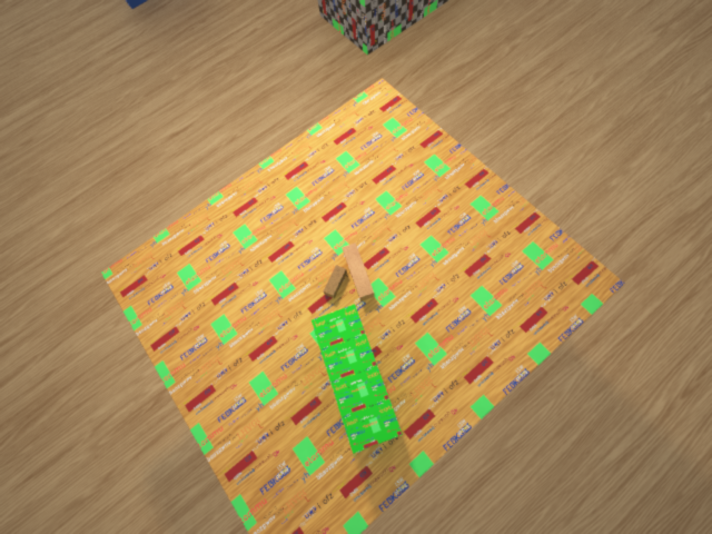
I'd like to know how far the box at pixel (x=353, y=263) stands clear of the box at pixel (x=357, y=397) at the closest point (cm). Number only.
4.0
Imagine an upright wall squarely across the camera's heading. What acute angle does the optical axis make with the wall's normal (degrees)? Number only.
70
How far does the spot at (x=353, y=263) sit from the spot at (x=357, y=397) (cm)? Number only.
29.7
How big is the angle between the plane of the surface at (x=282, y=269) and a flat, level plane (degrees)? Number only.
0
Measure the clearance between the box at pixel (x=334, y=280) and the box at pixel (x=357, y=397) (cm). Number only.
6.5
